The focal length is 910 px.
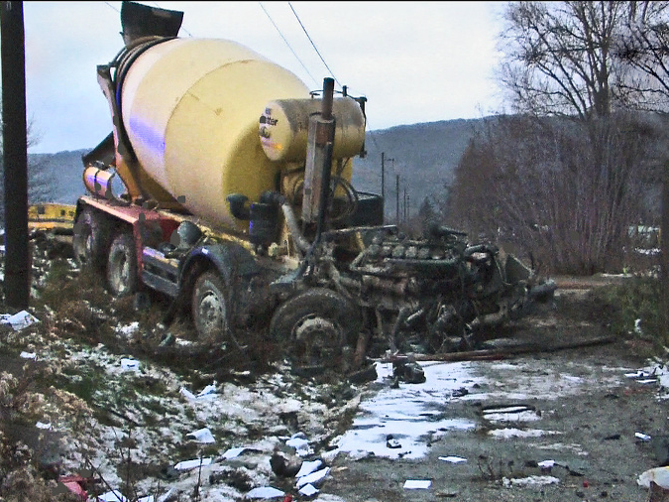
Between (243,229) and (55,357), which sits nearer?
(55,357)

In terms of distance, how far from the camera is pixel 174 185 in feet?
37.3

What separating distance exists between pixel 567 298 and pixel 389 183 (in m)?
3.44

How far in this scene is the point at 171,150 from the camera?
11.1m

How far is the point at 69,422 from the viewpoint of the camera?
5798 mm

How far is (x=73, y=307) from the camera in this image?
9.44 meters

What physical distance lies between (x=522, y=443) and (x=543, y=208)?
965 centimetres

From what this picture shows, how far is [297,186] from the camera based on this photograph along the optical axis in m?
10.0

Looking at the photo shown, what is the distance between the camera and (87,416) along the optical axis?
6.05 m

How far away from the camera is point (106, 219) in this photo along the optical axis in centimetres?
1332

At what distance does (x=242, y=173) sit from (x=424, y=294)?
2.52 metres

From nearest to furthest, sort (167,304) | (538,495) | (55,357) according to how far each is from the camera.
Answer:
(538,495)
(55,357)
(167,304)

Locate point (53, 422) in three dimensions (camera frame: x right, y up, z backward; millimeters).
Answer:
(-1615, -982, -5311)

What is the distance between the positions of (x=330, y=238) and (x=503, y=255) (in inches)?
80.2

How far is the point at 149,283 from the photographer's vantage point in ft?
37.5

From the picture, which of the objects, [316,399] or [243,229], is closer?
[316,399]

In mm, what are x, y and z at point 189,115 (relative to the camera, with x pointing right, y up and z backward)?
(-1690, 1583, -10738)

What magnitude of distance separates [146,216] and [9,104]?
7.52ft

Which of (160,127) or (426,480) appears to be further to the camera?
(160,127)

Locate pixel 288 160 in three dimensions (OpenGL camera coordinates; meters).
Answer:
(-0.49, 0.98, -9.85)

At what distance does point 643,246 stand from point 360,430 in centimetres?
724

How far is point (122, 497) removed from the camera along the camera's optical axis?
15.3 ft

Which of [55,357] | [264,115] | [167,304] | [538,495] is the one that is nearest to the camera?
[538,495]
